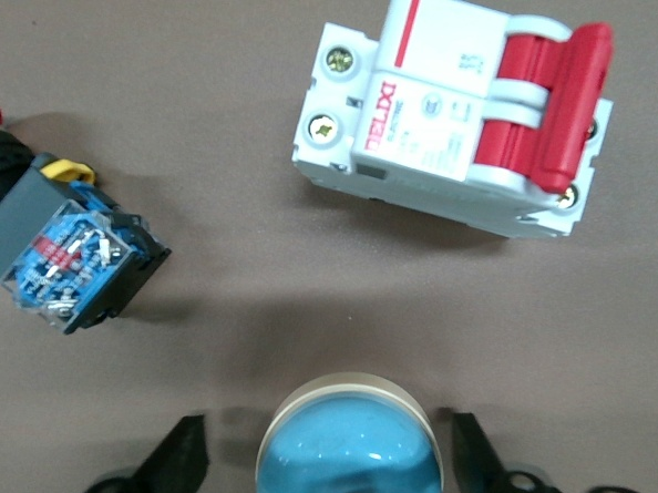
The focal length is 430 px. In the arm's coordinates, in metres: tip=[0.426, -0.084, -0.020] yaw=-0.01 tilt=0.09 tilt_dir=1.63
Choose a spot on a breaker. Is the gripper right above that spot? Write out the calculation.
Breaker: pixel (469, 116)
Where the gripper would land: (328, 423)
Error right in the image: about 0.034 m
Error up in the image: about 0.091 m
Image right, in the arm's axes = (cos(yaw), sin(yaw)) = (cos(-0.01), sin(-0.01)) = (1.000, -0.010)
Image up, in the arm's axes = (-sin(yaw), cos(yaw)) = (0.010, 1.000)
Move = error right * image right + error up * image up = 0.034 * (1.000, -0.010) + 0.091 * (0.010, 1.000) = (0.035, 0.091) m
New position = tip + move = (0.426, -0.084) + (0.035, 0.091) = (0.461, 0.007) m
Length of the move = sqrt(0.035^2 + 0.091^2) = 0.097 m
Lined up (within 0.02 m)? 0.097 >= 0.02, so no
